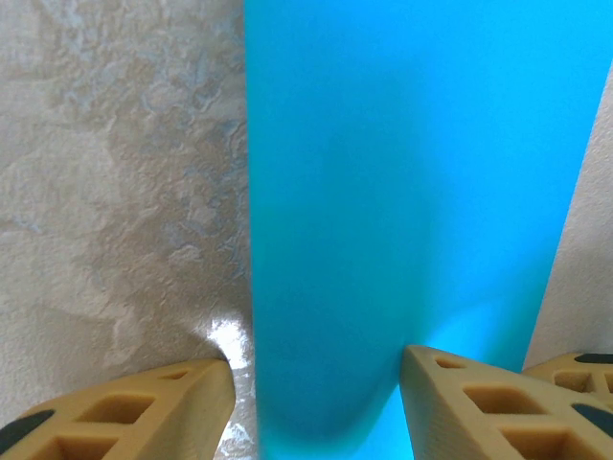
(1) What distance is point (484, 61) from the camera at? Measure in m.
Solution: 0.076 m
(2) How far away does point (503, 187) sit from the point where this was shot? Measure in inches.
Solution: 3.5 in
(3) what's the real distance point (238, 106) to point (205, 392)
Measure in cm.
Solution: 6.0 cm
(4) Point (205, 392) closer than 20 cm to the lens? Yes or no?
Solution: yes
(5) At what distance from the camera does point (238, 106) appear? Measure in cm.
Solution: 6.7 cm
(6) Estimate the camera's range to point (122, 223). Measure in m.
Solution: 0.070 m
